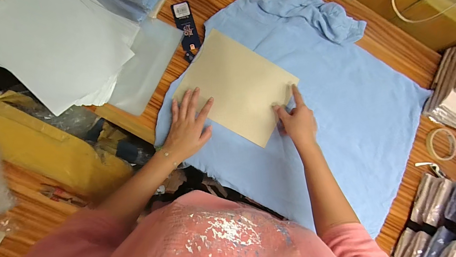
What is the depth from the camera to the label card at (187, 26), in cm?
48.4
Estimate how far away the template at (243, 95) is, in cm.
48.5
